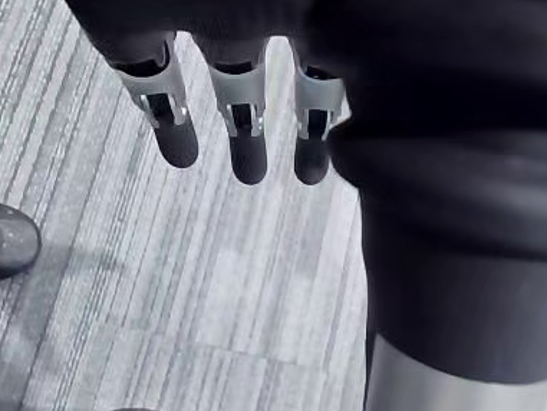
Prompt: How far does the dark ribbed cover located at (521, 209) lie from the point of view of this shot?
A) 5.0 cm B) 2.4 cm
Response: A)

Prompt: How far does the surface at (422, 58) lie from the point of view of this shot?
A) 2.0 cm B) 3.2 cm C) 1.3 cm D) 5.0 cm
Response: D)

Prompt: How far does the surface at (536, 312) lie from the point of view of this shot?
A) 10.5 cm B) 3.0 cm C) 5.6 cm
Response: C)

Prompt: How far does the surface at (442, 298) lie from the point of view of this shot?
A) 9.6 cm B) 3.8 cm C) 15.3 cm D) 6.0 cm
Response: D)

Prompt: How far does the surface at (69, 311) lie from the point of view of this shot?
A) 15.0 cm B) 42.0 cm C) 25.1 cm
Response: B)

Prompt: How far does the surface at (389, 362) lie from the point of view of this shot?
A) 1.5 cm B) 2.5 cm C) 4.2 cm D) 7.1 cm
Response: D)

